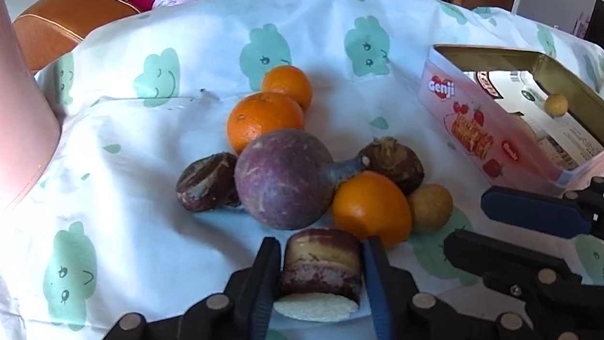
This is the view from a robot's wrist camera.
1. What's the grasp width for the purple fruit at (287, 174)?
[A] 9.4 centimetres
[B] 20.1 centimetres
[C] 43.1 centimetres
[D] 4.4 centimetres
D
